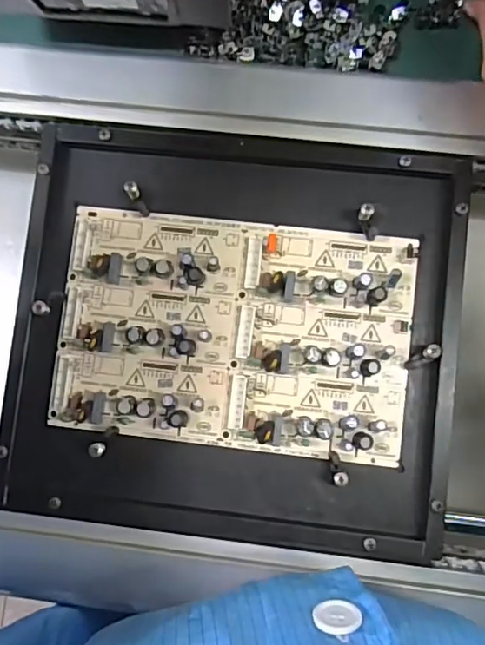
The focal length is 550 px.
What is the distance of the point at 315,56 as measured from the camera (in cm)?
34.1

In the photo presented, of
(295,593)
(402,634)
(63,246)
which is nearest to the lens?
(402,634)

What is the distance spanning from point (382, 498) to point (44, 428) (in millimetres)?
204

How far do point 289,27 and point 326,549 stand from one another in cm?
31.1

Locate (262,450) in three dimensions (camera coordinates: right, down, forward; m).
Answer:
(0.012, 0.076, 0.323)

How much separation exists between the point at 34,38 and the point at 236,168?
0.16 m

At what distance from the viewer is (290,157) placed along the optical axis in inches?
13.38

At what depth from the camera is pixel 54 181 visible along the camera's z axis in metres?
0.34

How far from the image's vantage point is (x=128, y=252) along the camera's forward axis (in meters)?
0.34

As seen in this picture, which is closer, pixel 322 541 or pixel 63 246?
pixel 322 541

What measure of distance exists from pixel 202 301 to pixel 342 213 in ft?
0.35

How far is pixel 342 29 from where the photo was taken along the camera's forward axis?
33.8 centimetres

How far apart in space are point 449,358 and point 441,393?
0.067 ft

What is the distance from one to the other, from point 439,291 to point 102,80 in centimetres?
24.3

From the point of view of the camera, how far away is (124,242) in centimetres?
34.0

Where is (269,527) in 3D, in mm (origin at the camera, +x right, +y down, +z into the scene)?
(16, 118, 312)

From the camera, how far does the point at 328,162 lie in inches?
13.32

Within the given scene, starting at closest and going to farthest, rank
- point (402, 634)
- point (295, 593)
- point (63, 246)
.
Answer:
point (402, 634), point (295, 593), point (63, 246)

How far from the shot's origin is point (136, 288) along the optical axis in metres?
0.34

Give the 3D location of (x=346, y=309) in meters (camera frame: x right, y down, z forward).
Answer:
(0.062, -0.008, 0.330)

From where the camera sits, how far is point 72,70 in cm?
34.5

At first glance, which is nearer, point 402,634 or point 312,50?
point 402,634

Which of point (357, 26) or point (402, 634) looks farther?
point (357, 26)
